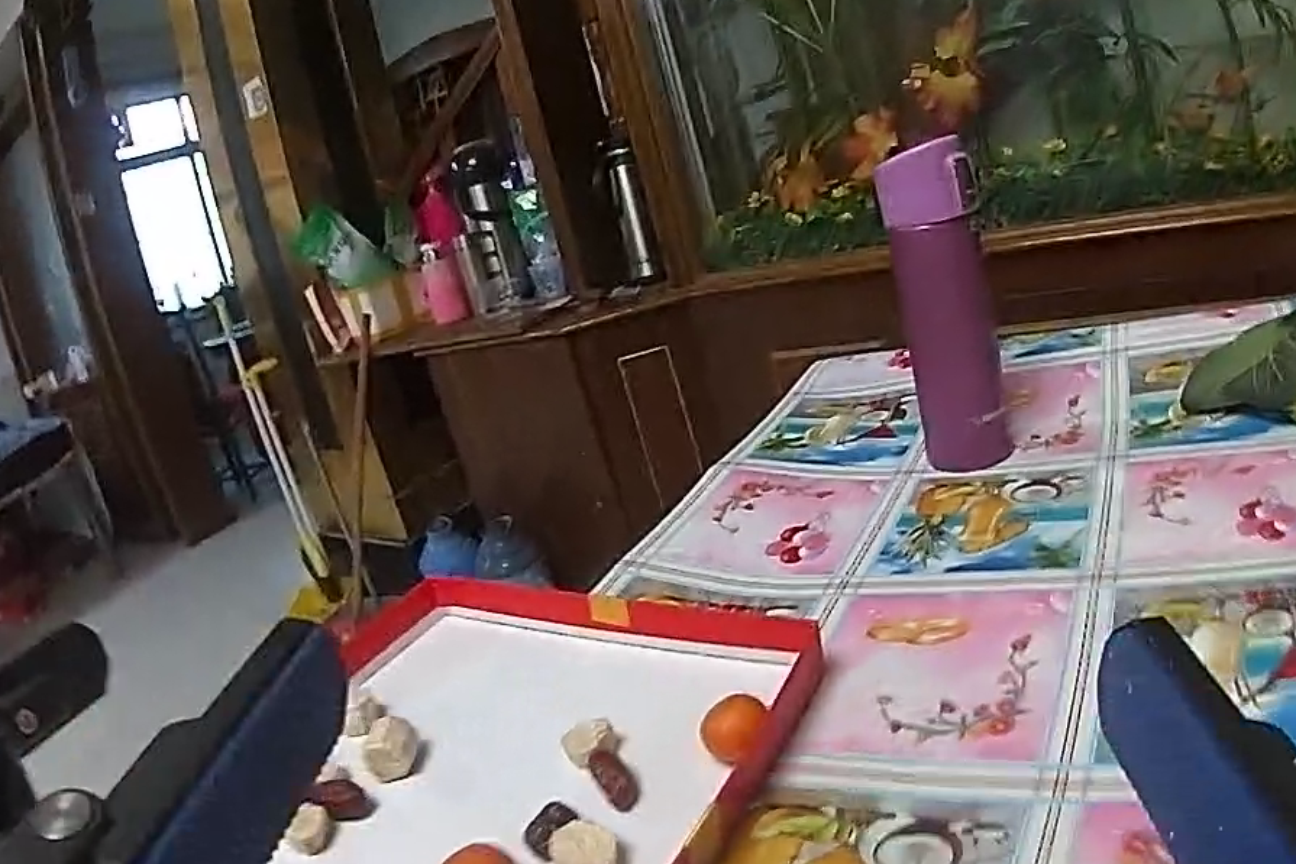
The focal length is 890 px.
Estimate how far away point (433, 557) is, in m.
1.869
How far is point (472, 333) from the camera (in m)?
1.833
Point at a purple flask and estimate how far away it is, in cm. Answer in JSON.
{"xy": [927, 193], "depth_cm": 55.1}
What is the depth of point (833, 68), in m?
1.532
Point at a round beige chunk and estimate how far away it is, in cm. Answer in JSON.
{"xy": [581, 847], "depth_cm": 31.3}
